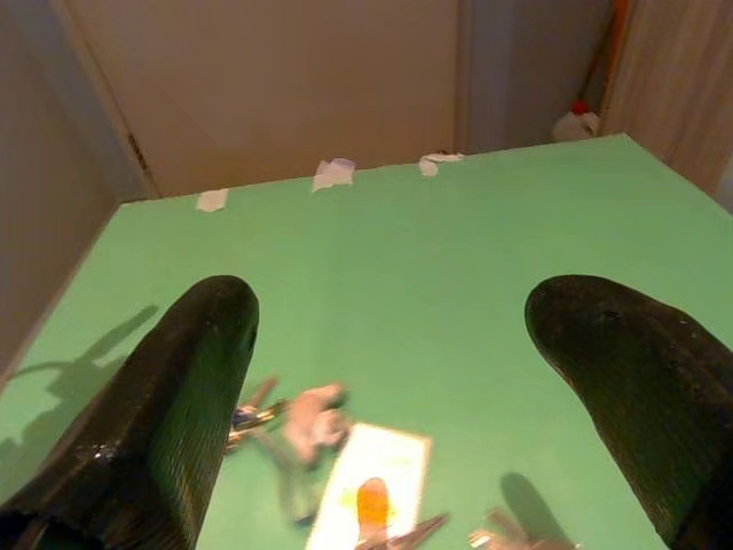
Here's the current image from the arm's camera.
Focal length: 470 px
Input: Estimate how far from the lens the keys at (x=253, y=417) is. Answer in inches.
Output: Approximately 11.7 inches
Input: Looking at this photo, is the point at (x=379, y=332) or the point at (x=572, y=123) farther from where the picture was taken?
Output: The point at (x=572, y=123)
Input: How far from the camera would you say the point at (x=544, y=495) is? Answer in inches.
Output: Approximately 9.9 inches
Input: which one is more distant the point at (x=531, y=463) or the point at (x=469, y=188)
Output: The point at (x=469, y=188)
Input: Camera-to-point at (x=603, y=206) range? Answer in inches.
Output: Approximately 17.0 inches
